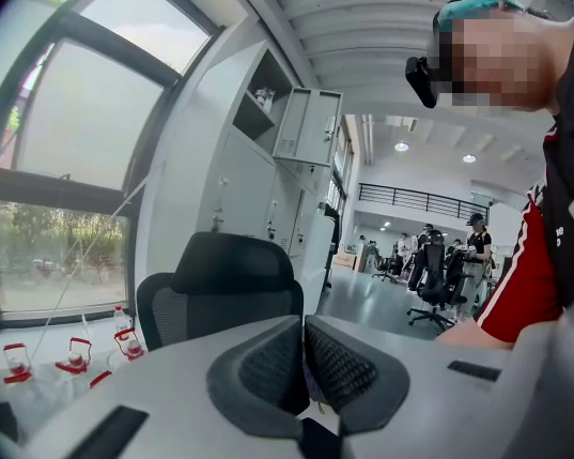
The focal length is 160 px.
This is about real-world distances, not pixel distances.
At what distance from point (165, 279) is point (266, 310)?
334mm

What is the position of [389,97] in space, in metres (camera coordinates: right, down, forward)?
(1.093, -1.490, 1.306)

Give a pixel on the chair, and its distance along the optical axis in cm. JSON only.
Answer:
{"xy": [217, 286], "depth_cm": 44.4}

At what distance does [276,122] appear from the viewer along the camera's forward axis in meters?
0.740

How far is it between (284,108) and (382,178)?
16.457ft

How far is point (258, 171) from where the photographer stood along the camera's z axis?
638mm

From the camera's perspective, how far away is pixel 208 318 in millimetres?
438

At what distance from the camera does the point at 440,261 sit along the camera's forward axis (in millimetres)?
1374

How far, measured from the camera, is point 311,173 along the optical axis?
42.11 inches

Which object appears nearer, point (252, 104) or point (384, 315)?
point (252, 104)

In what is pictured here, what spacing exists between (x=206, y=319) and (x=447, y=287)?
2.372 meters

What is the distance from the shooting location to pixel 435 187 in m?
3.765

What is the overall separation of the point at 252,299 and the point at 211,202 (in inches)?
13.26

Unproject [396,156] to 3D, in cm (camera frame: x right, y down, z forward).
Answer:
(344.1, -239.4, 429.1)

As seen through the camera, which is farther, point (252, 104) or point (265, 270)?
point (252, 104)

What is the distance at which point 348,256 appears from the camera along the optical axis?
4555mm

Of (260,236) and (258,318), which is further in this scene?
(260,236)

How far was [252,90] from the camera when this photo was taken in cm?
65.9
